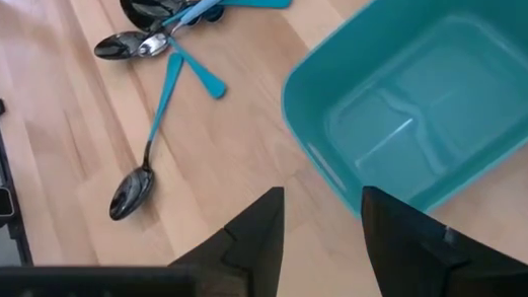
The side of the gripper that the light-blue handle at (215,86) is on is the left.
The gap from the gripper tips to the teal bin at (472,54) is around 25.2 cm.
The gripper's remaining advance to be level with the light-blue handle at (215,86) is 27.0 cm.
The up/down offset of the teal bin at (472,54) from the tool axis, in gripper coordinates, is 2.8 cm up.
